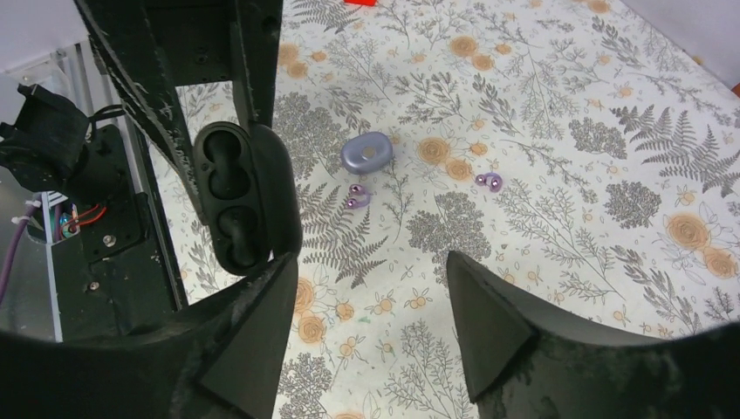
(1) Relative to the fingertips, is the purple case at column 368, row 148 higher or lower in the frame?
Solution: higher
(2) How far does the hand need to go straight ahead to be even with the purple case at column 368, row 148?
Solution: 26.5cm
